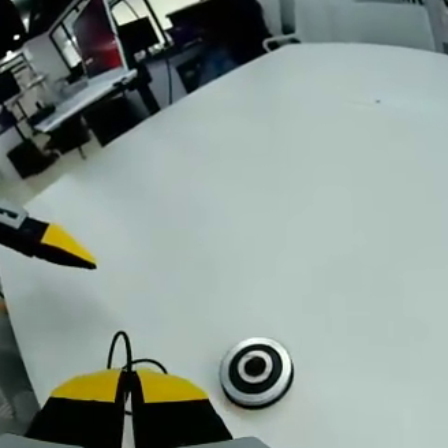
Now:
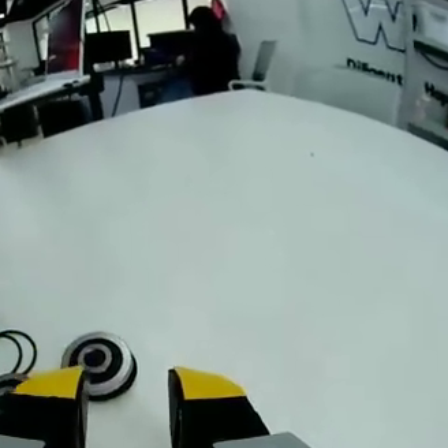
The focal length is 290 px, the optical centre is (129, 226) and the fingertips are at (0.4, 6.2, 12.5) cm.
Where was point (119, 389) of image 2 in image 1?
[279, 396]
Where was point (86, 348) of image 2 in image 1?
[245, 357]
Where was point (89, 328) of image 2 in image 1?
[239, 335]
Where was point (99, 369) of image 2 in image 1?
[259, 378]
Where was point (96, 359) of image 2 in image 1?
[256, 368]
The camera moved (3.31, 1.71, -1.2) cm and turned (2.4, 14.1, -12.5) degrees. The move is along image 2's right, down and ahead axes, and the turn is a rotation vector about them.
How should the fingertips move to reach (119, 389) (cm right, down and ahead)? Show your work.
Same point in image 1: (279, 396)
Lens distortion: too large to triangulate
Depth by eye ≈ 14.5 cm
Right of the camera ≈ -0.6 cm
Down from the camera ≈ 9.2 cm
Offset = (right, down, depth) − fingertips = (-0.6, 9.2, 14.5) − (0.4, 6.2, 12.5) = (-1.0, 3.0, 2.0) cm
Would the fingertips close on that exact spot? no
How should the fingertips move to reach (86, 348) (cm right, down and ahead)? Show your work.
Same point in image 1: (245, 357)
Lens distortion: too large to triangulate
Depth by eye ≈ 15.8 cm
Right of the camera ≈ -2.5 cm
Down from the camera ≈ 7.2 cm
Offset = (right, down, depth) − fingertips = (-2.5, 7.2, 15.8) − (0.4, 6.2, 12.5) = (-2.9, 1.0, 3.3) cm
Would the fingertips close on that exact spot? no
